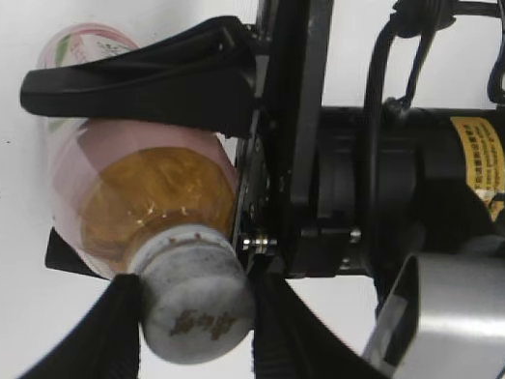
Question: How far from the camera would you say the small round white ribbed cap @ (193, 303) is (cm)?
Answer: Its depth is about 10.7 centimeters.

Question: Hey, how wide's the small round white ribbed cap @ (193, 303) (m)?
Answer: I'd estimate 0.026 meters.

